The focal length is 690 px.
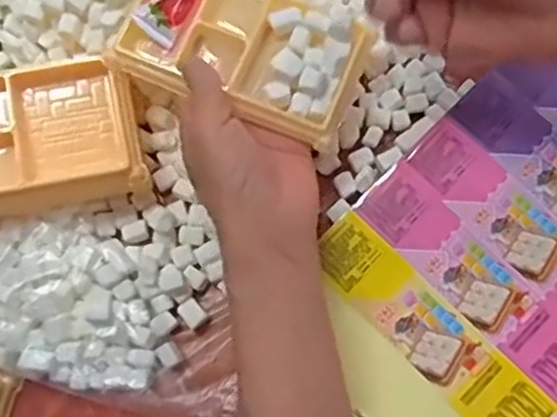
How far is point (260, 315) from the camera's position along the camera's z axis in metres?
0.330

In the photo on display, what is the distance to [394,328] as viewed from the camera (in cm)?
39.3

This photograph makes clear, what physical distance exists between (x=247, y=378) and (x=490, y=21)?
0.204m

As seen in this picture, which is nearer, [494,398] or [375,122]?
[494,398]

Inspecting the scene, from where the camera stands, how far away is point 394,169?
410 mm

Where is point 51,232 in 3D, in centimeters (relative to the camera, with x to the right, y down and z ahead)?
(-13.4, 1.4, 41.3)

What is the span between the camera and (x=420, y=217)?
15.93 inches

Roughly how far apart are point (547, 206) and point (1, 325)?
1.050 ft

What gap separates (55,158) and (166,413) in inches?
6.20

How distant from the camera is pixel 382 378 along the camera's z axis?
0.385 metres

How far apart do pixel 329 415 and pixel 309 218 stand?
0.097m

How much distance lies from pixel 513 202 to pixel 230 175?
175mm

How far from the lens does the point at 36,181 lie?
387 millimetres

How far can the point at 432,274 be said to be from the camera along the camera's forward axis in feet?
1.307

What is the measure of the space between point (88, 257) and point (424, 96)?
22.5cm

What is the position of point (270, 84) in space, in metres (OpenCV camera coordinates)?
(-0.004, -0.069, 0.379)

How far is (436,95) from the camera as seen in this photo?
0.425 m

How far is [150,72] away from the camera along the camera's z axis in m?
0.386

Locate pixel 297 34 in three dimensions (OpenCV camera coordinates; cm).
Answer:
(1.1, -9.9, 38.9)
